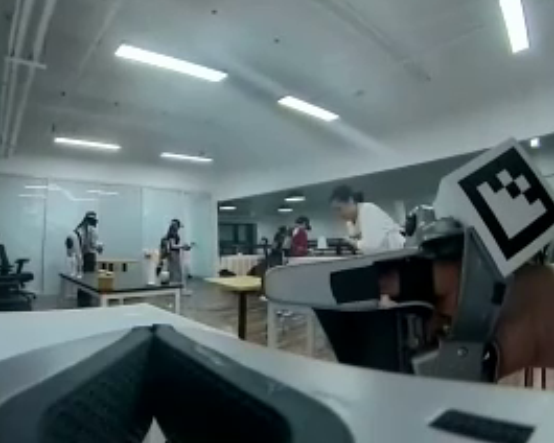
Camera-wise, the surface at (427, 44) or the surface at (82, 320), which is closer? The surface at (82, 320) is nearer the lens.
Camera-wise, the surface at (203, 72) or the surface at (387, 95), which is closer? The surface at (203, 72) is nearer the lens.
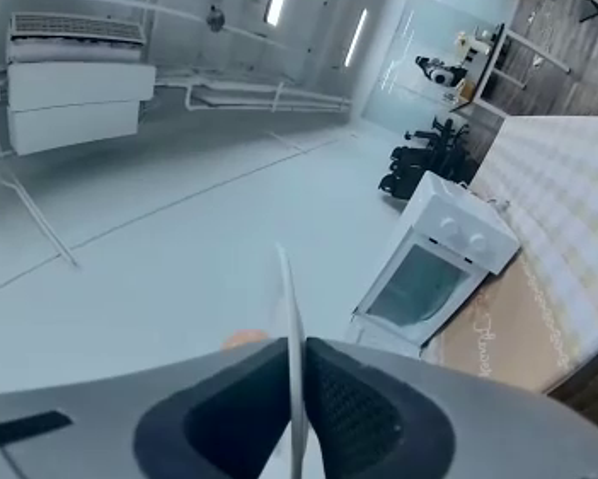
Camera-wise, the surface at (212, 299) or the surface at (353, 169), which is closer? The surface at (212, 299) is nearer the lens.
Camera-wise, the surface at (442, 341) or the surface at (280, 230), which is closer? The surface at (442, 341) is nearer the lens.
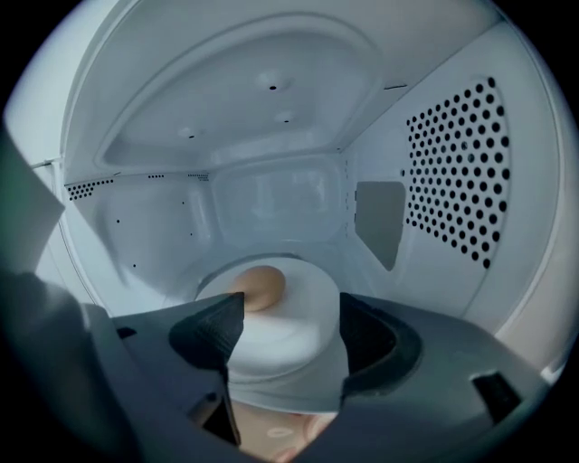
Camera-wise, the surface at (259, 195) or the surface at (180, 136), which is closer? The surface at (180, 136) is nearer the lens.
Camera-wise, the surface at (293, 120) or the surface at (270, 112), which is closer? The surface at (270, 112) is nearer the lens.
